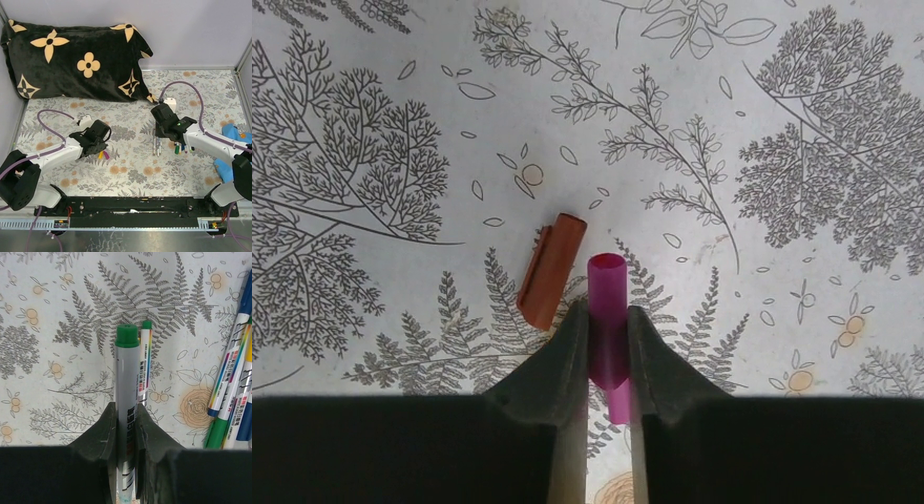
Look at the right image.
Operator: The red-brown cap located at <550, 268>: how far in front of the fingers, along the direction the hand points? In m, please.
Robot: 0.017m
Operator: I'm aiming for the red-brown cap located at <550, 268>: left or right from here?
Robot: Left
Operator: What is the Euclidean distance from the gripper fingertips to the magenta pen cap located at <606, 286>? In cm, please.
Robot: 2.8cm
